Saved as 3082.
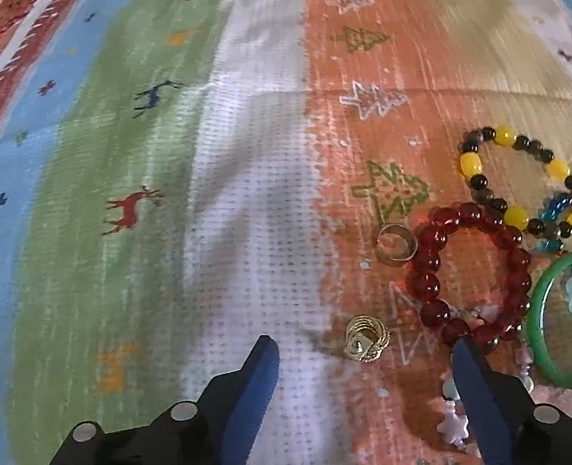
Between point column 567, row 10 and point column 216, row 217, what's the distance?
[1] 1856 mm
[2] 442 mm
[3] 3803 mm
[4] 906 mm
[2] 442 mm
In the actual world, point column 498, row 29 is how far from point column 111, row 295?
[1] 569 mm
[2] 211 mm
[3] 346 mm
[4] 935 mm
[3] 346 mm
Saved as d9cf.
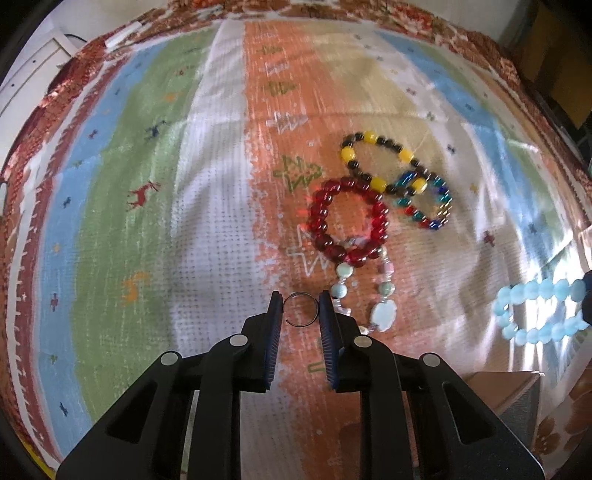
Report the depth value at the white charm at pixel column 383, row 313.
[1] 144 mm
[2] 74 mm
[1] 144 mm
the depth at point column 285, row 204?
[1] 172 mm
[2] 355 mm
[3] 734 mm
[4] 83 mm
[1] 172 mm
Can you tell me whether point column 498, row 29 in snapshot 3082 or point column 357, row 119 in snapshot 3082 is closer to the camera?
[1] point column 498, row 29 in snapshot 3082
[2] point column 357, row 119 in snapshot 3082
[2] point column 357, row 119 in snapshot 3082
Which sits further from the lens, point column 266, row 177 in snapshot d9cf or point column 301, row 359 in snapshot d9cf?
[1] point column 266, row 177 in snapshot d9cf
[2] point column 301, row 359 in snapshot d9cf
[1] point column 266, row 177 in snapshot d9cf
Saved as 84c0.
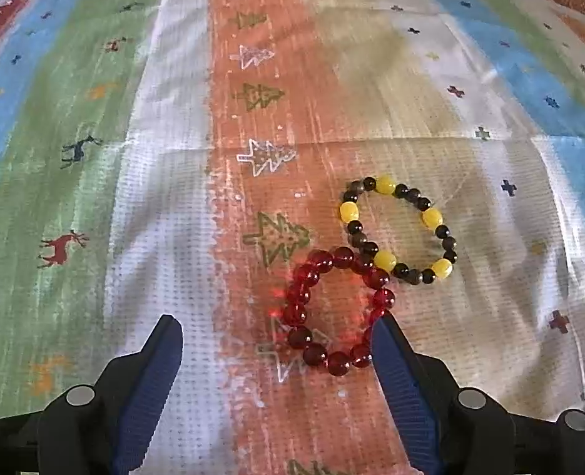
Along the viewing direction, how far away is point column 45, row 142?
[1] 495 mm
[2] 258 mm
[2] 258 mm
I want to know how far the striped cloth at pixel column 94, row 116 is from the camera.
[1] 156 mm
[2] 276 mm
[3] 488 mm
[2] 276 mm
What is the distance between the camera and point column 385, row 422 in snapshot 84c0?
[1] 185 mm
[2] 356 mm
[1] 185 mm
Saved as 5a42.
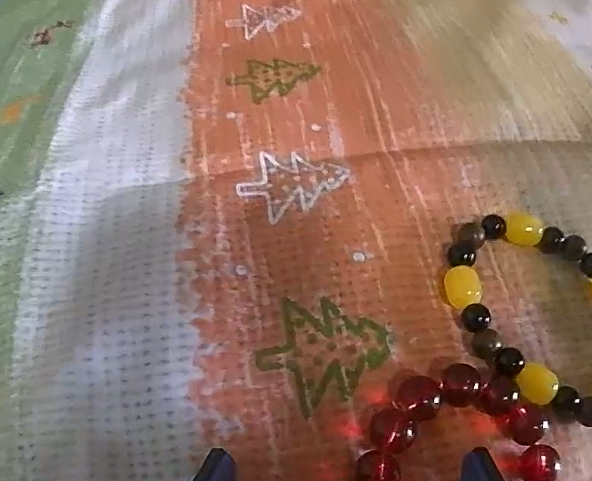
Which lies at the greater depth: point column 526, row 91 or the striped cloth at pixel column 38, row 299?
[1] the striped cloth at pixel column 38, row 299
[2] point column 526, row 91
[2] point column 526, row 91
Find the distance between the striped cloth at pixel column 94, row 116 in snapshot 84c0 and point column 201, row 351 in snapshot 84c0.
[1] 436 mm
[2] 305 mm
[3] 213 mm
[3] 213 mm
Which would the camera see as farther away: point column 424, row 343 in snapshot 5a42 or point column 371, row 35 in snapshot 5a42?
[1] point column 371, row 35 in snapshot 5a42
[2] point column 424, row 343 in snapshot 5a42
[1] point column 371, row 35 in snapshot 5a42
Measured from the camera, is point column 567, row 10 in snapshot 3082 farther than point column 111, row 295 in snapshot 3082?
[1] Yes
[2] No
[1] Yes
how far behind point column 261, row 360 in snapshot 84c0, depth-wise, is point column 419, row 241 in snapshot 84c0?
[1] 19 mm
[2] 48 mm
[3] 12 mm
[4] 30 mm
[2] 48 mm
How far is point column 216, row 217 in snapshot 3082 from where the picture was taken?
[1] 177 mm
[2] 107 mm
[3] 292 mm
[1] 177 mm
